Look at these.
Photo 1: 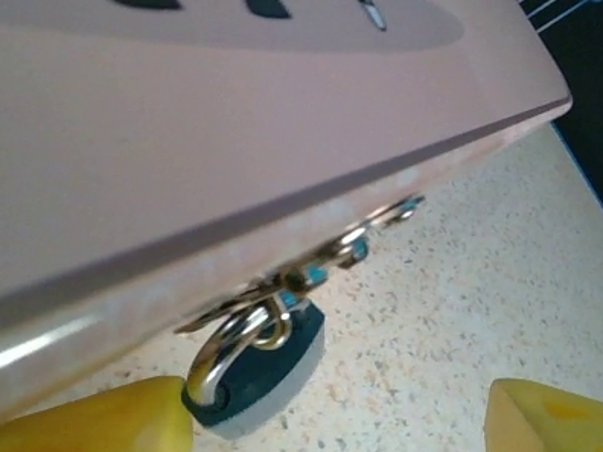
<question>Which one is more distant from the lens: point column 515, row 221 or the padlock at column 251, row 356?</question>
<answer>As for point column 515, row 221 and the padlock at column 251, row 356, the farther away is point column 515, row 221.</answer>
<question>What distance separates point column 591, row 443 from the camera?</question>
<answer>The camera is separated from point column 591, row 443 by 69mm.</answer>
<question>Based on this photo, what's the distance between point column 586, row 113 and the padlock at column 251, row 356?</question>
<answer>The distance of point column 586, row 113 from the padlock at column 251, row 356 is about 590mm.</answer>
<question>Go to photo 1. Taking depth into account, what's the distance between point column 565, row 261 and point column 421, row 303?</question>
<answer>Going straight from point column 565, row 261 to point column 421, row 303 covers 207mm.</answer>
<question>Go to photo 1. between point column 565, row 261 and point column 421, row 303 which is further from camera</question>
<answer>Ranking point column 565, row 261 and point column 421, row 303 by depth, the farther comes out as point column 565, row 261.</answer>
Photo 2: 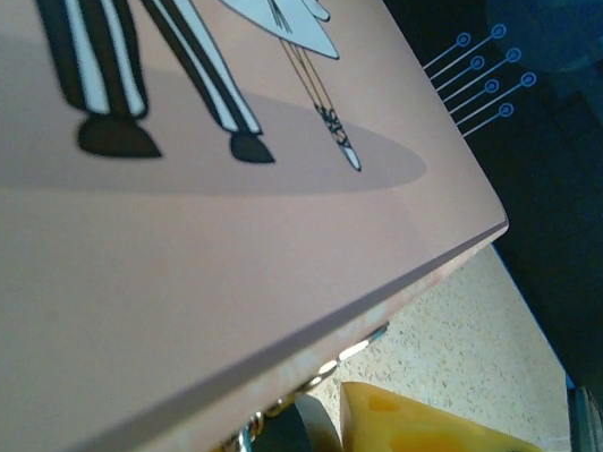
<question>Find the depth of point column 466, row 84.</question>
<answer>The camera sees point column 466, row 84 at a depth of 605mm.</answer>
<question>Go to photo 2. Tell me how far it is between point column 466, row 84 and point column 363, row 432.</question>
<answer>The 3D distance between point column 466, row 84 and point column 363, row 432 comes to 621mm.</answer>
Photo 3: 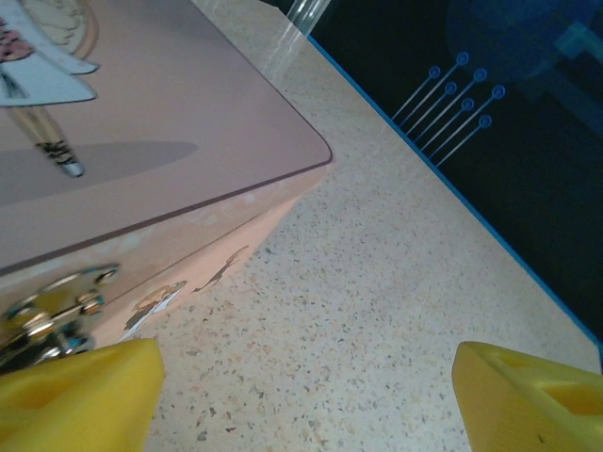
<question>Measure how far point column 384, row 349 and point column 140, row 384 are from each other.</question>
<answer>The real-world distance between point column 384, row 349 and point column 140, row 384 is approximately 177mm.</answer>
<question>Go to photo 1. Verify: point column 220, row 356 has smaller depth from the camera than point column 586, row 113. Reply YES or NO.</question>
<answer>YES</answer>
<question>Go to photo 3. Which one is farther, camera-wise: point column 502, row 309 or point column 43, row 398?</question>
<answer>Seen from the camera, of point column 502, row 309 and point column 43, row 398 the further one is point column 502, row 309.</answer>
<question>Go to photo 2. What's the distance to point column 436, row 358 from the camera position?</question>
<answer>Relative to the camera, point column 436, row 358 sits at a depth of 266mm.</answer>
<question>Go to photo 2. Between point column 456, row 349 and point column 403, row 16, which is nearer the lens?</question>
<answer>Of point column 403, row 16 and point column 456, row 349, the lower depth value goes to point column 456, row 349.</answer>
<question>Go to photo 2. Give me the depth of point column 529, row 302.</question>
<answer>The camera sees point column 529, row 302 at a depth of 599mm.</answer>
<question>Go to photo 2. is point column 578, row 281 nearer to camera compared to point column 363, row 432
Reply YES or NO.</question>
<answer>NO</answer>
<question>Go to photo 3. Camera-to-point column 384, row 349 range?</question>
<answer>The image puts point column 384, row 349 at a depth of 231mm.</answer>
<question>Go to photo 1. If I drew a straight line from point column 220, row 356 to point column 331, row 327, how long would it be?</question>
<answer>The estimated distance from point column 331, row 327 to point column 220, row 356 is 92mm.</answer>
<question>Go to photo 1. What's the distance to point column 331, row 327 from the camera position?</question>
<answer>The range from the camera to point column 331, row 327 is 178mm.</answer>
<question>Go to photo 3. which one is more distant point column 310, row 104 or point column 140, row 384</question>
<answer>Between point column 310, row 104 and point column 140, row 384, the one lying at greater depth is point column 310, row 104.</answer>
